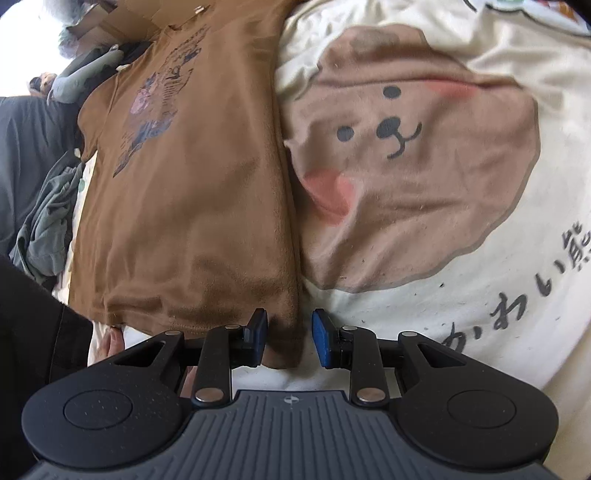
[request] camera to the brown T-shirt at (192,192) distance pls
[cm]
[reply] 22.7
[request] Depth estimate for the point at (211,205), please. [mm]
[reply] 212
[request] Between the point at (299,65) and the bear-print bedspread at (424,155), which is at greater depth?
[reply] point at (299,65)
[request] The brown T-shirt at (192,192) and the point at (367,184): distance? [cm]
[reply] 15.1
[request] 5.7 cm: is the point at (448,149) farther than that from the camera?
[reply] yes
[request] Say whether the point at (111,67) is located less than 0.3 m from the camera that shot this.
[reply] no
